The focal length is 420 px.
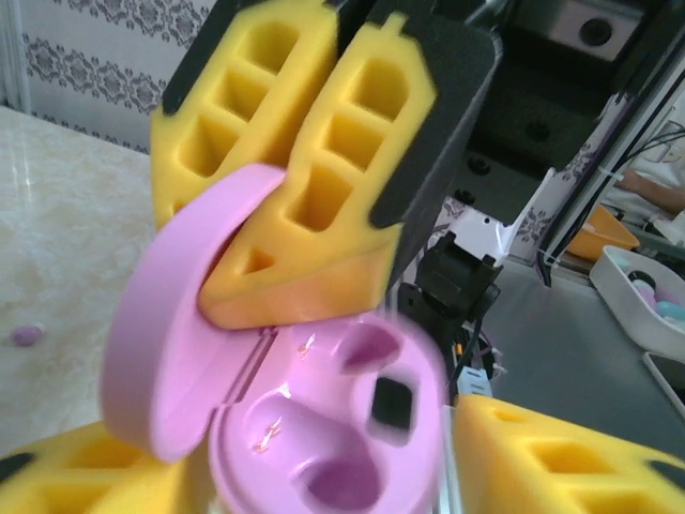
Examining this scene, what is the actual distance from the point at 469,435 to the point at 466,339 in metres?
0.501

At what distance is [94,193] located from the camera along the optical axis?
58.6 centimetres

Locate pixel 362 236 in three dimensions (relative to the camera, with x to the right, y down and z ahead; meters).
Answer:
(0.005, -0.004, 0.073)

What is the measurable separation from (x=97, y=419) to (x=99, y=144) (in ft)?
1.714

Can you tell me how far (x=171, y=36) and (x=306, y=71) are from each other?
73.4 centimetres

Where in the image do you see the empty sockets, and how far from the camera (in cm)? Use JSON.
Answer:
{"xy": [369, 348], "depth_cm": 9.9}

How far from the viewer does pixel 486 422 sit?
7.6 centimetres

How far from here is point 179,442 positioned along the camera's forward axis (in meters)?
0.063

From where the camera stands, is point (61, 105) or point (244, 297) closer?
point (244, 297)

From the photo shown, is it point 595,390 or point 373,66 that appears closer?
point 373,66

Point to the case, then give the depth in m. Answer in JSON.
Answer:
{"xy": [332, 428], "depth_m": 0.075}

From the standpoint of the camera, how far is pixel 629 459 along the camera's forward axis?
6.4 cm

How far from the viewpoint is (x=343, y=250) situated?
0.240 feet

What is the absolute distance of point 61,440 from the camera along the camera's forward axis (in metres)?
0.069

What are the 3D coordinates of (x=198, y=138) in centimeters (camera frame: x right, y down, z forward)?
(-2.8, -2.5, 8.6)

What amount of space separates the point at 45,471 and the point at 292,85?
0.075 meters

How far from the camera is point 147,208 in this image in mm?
595

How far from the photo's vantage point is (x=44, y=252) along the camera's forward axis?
470mm

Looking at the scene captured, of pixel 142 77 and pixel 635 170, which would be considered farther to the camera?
pixel 635 170
